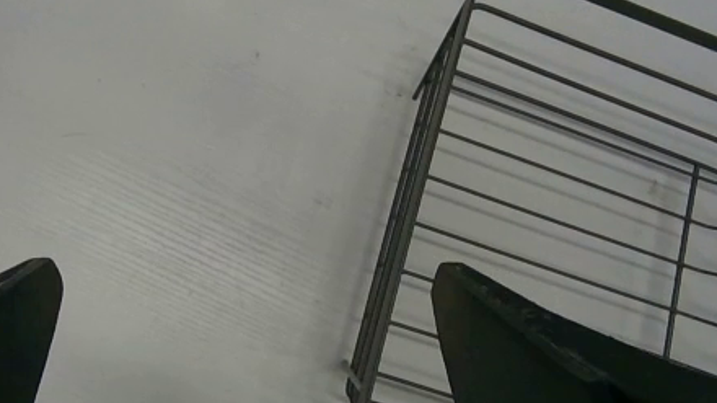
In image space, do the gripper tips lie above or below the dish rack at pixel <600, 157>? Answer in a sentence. The gripper tips appear below the dish rack at pixel <600, 157> in the picture.
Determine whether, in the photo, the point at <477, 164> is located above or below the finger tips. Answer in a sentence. In the photo, the point at <477, 164> is above the finger tips.
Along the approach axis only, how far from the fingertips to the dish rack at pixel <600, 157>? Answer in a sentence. Measured along the approach axis, the fingertips are short of the dish rack at pixel <600, 157> by 21.2 centimetres.
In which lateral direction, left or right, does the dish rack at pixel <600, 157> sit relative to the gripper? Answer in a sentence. To line up with the dish rack at pixel <600, 157>, the gripper must shift right.
